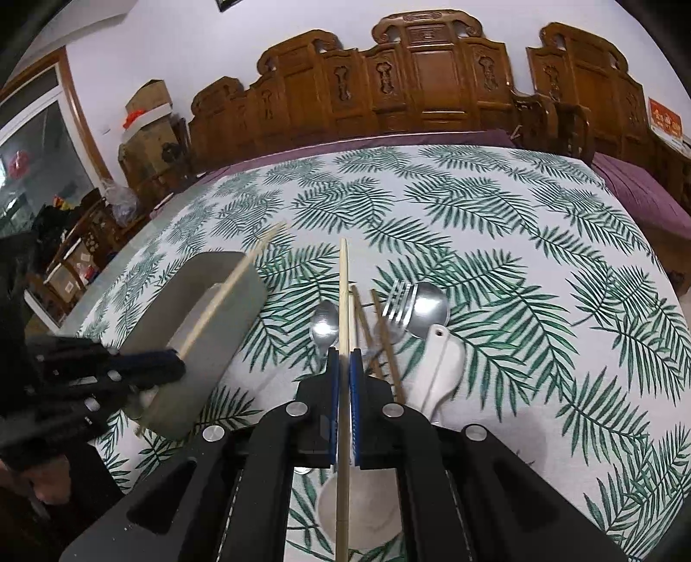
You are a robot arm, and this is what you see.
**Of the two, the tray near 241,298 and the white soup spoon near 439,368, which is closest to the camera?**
the white soup spoon

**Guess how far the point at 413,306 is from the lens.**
21.6cm

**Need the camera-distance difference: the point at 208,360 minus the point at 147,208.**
-124.1cm

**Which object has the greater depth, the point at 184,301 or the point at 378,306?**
the point at 184,301

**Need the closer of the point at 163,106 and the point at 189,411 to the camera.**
the point at 189,411

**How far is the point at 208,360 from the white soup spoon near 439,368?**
19.5cm

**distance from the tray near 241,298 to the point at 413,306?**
16.4cm

